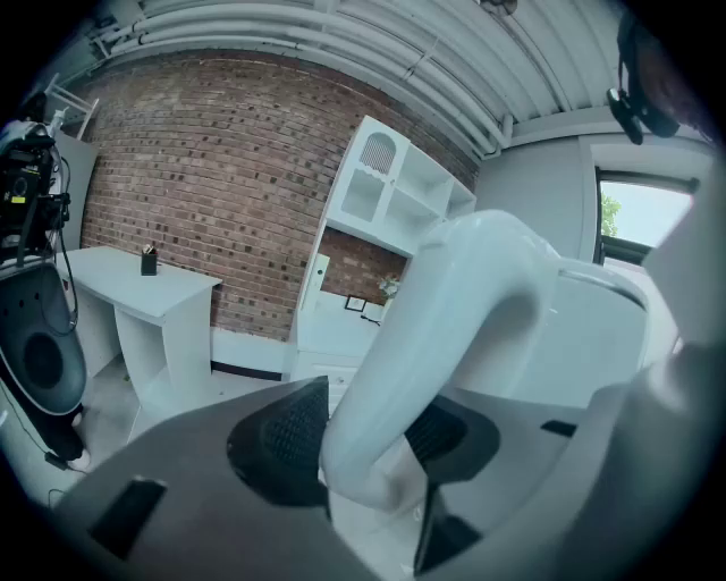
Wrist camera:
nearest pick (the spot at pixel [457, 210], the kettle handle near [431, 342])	the kettle handle near [431, 342]
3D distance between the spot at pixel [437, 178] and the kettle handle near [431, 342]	1.463 meters
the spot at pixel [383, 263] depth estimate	1.364 meters
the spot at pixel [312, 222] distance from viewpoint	1.106 meters
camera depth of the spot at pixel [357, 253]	1.270 meters
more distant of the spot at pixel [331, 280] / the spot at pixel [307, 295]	the spot at pixel [331, 280]
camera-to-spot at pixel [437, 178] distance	1.096 meters
